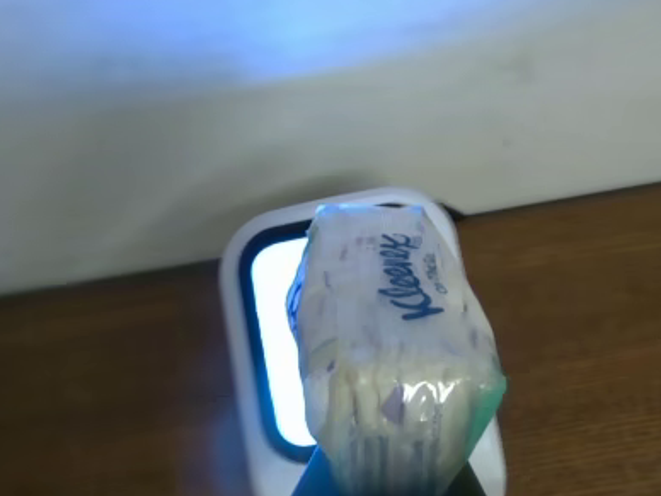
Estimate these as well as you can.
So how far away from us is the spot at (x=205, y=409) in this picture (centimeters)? 27.8 centimeters.
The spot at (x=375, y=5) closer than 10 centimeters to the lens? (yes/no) No.
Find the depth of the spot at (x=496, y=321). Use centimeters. 26.6 centimeters.
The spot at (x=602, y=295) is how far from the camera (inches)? 10.2 inches.
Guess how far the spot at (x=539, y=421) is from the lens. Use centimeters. 23.9 centimeters.
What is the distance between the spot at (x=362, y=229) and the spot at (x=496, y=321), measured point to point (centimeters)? 18.7 centimeters.
